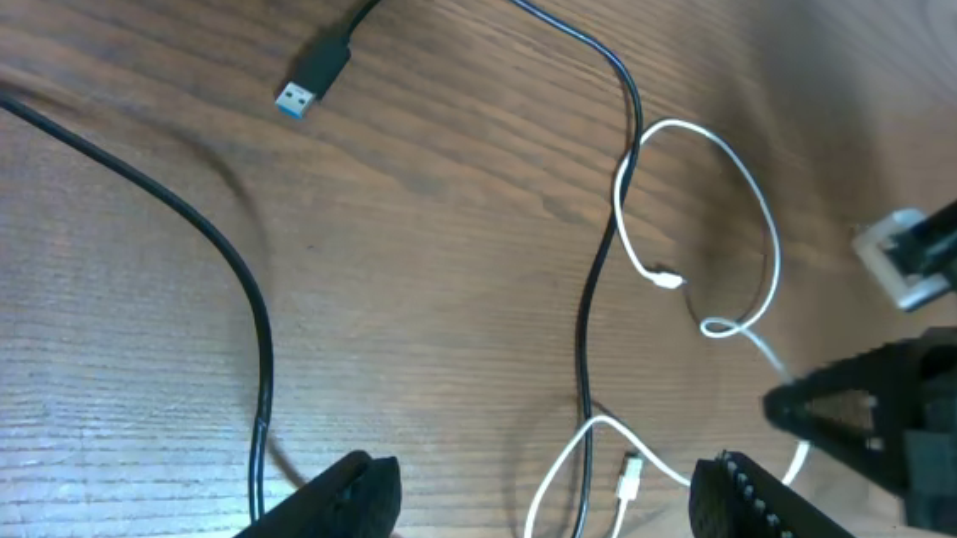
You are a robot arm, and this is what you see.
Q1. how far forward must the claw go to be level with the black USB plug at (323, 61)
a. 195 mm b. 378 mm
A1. a

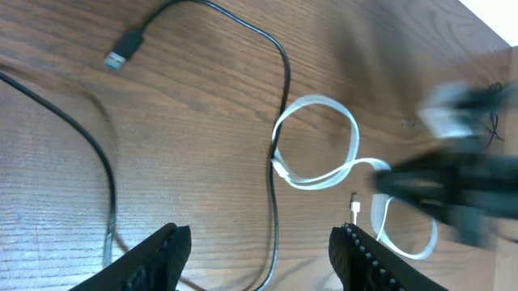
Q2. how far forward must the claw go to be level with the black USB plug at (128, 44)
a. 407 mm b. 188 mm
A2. b

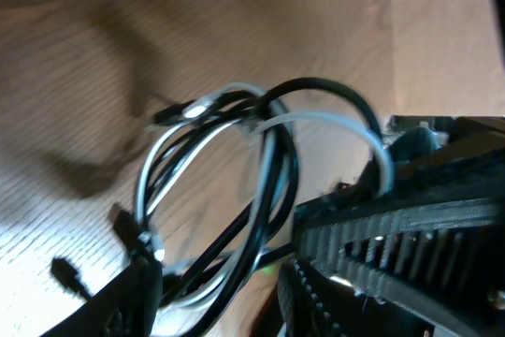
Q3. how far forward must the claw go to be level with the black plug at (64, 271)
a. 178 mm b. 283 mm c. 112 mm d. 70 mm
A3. d

